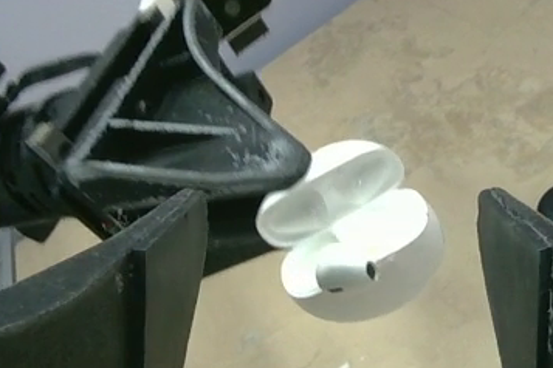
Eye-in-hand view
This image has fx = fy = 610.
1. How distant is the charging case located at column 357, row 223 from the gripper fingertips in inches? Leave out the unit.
1.3
